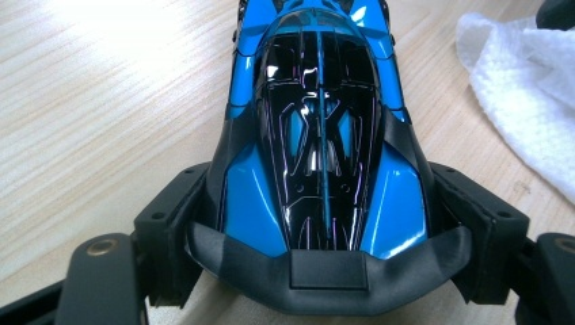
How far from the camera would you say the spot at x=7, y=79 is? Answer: 5.5 inches.
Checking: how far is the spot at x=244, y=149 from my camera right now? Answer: The depth is 3.1 inches.
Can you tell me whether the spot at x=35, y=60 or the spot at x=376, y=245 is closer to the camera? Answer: The spot at x=376, y=245, by the look of it.
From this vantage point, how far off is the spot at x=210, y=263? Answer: Depth: 2.4 inches.
